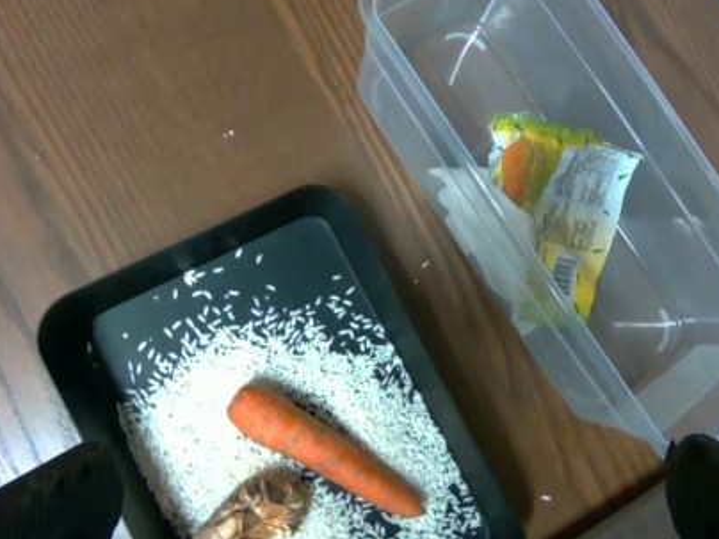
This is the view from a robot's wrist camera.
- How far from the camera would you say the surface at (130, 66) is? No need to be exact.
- 39 cm
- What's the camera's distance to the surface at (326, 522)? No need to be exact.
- 36 cm
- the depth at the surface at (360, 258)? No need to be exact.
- 38 cm
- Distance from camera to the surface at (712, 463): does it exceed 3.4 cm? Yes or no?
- yes
